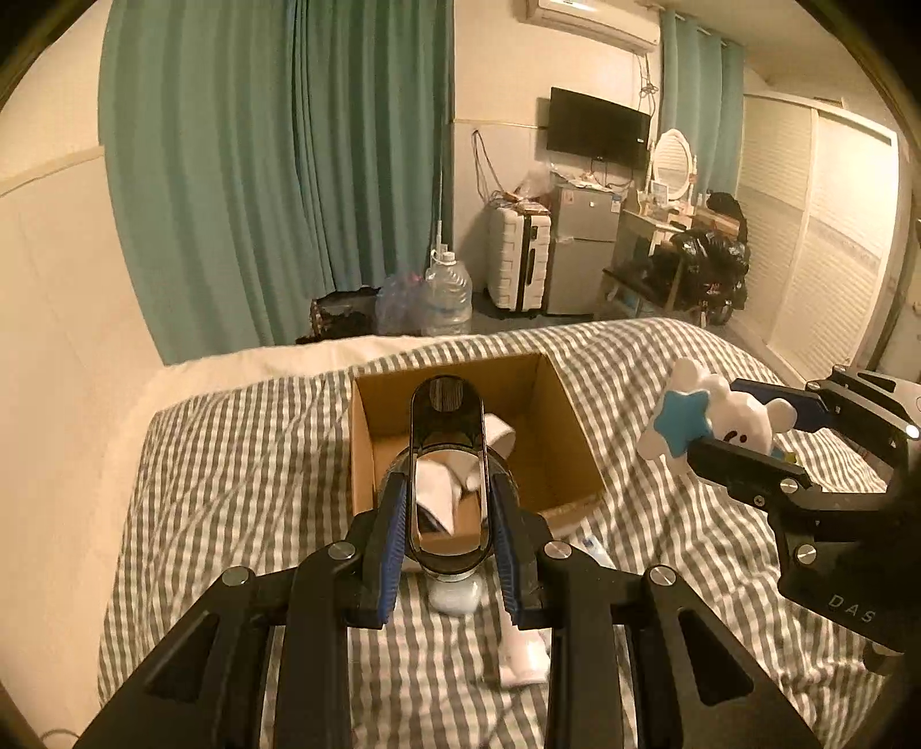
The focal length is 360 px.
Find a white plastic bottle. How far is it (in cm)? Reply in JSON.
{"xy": [449, 300], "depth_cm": 166.6}
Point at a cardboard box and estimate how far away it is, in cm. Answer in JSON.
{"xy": [551, 461], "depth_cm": 38.8}
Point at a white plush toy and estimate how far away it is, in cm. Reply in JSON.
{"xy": [698, 404], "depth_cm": 11.5}
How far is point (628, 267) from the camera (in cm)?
165.2
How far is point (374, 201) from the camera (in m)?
1.93
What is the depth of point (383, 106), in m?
1.54
